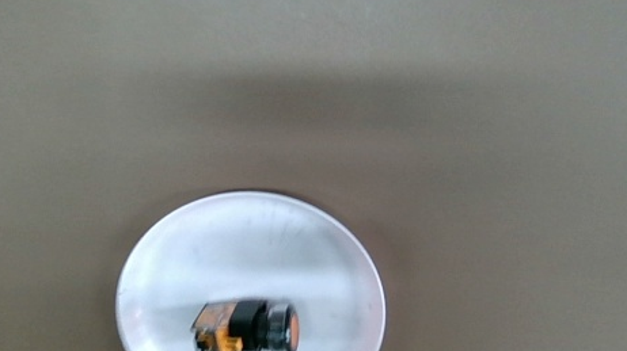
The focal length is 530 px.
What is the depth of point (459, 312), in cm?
38.1
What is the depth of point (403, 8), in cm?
31.0
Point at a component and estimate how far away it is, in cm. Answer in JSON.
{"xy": [228, 328], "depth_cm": 34.8}
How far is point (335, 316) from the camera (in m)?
0.379
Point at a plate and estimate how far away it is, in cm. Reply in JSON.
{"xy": [240, 245], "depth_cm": 36.2}
